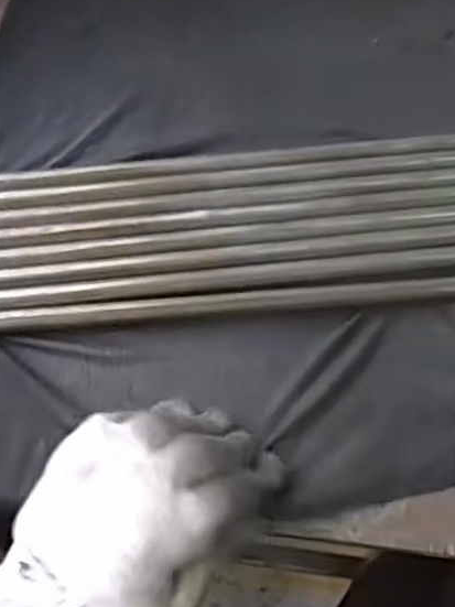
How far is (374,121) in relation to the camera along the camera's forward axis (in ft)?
1.607

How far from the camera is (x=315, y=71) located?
51.2 centimetres

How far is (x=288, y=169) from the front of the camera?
47.1cm

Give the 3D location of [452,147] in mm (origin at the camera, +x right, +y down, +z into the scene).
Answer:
(152, -106, 467)

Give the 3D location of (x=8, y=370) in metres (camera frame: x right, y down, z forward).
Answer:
(-0.127, 0.039, 0.418)

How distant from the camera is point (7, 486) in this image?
40.0cm

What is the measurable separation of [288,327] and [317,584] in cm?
68.2

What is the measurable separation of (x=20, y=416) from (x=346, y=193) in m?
0.244

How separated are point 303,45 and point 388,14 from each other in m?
0.072

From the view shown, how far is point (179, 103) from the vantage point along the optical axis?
502mm

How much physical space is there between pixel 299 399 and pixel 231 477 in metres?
0.071

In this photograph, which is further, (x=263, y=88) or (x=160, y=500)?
(x=263, y=88)

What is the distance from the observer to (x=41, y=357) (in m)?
0.424

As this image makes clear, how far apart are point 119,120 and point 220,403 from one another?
0.717ft

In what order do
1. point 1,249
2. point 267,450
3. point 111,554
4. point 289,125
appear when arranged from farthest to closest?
point 289,125 > point 1,249 > point 267,450 > point 111,554

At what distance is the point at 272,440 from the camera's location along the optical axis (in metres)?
0.398

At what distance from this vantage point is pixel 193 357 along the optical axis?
16.85 inches

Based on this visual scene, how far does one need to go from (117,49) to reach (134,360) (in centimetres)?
24.7

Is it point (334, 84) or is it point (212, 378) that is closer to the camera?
point (212, 378)

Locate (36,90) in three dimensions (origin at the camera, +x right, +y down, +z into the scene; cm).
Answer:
(-13.8, -15.4, 51.2)

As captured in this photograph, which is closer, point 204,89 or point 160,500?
point 160,500

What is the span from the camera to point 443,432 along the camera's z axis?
15.56 inches

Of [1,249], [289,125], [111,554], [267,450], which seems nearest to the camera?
[111,554]
